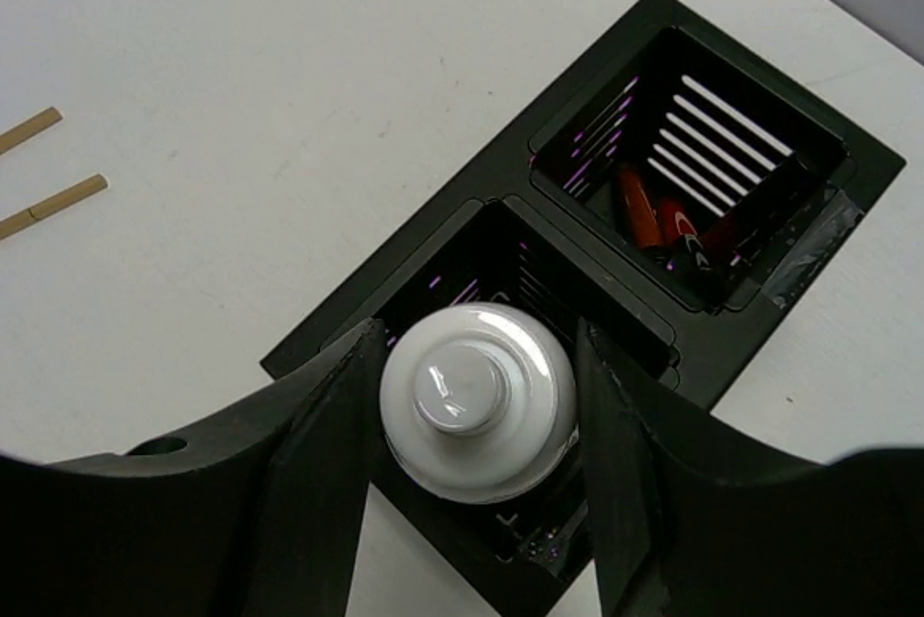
Moving at the same steady speed straight from the camera, which could the gripper reach first, the white bottle seen at x=477, y=384 or the stick seen at x=65, y=199?
A. the white bottle
B. the stick
A
Should a rope on the black organizer box seen at x=772, y=175 be pulled rightwards to centre it in the frame?
A. no
B. yes
A
Which way could the white bottle seen at x=477, y=384 slide in the image and risk hitting the stick seen at x=65, y=199, left or right?
A. left
B. right
A
Seen from in front of a backlit sign showing this photo, does the white bottle seen at x=477, y=384 appear to the left or right of the stick seen at x=65, y=199?
A. left
B. right
B
